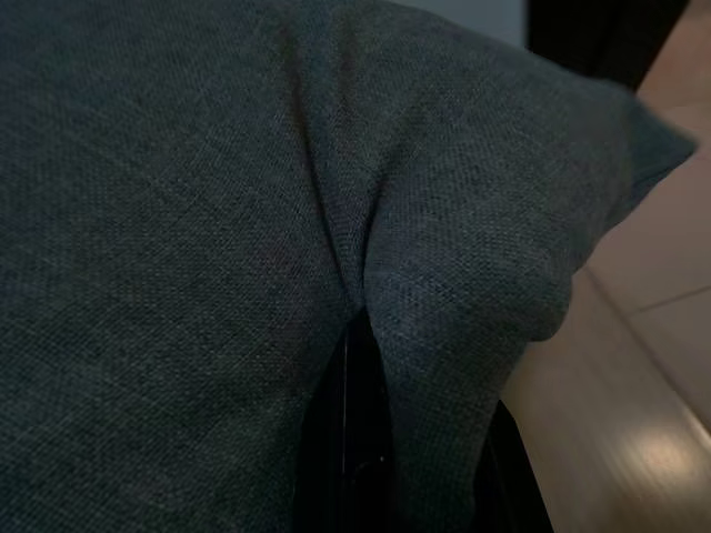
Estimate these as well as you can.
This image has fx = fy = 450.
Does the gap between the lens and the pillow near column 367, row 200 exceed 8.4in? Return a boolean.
false
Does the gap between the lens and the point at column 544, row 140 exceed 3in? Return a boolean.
true
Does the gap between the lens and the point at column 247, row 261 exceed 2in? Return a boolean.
true
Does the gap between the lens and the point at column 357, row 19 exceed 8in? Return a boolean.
false
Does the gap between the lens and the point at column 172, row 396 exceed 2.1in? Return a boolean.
true
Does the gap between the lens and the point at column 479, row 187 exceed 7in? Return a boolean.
false
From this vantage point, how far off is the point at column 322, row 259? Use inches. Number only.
3.9
